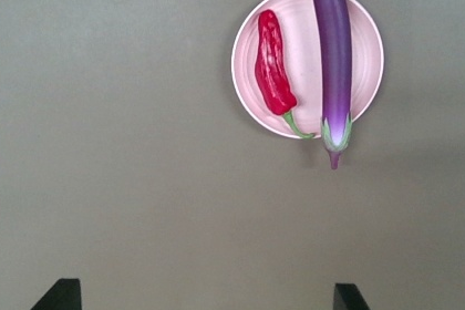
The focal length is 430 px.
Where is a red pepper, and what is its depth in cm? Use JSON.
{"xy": [271, 78], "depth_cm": 55.9}
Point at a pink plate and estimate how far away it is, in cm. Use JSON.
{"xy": [291, 3], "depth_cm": 56.4}
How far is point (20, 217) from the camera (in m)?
0.668
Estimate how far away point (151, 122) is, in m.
0.620
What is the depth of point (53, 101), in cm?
62.1
